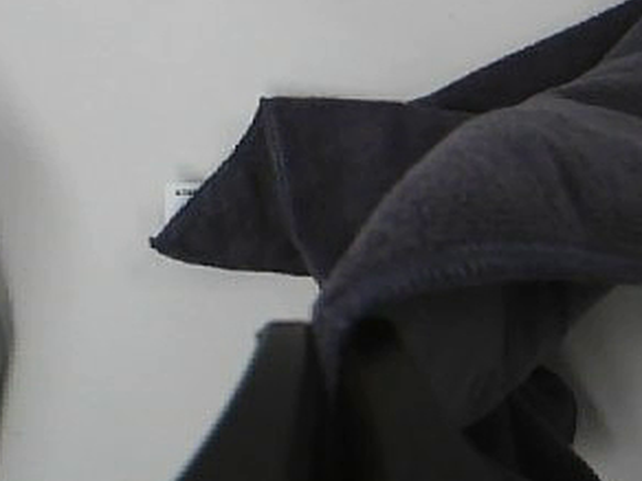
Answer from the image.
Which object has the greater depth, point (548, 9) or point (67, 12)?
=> Point (67, 12)
